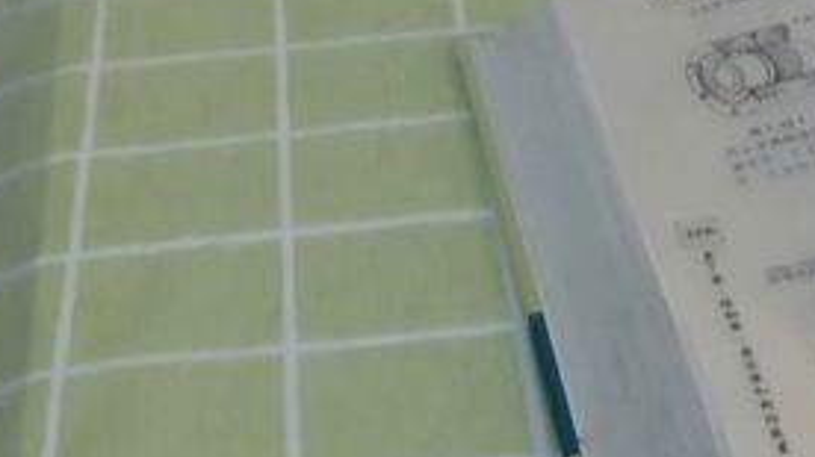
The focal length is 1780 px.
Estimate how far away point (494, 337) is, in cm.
38.4
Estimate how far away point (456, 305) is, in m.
0.394
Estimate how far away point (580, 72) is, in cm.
43.8
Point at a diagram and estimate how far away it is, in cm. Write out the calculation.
Position in the image: (742, 69)
Edge pixels: (693, 89), (813, 49)
Size in pixels = sqrt((813 - 693)**2 + (89 - 49)**2) = 126 px
Actual size ~ 3.1 cm
Distance = focal length * actual size / size in pixels = 1780 * 3.1 / 126 = 43.8 cm
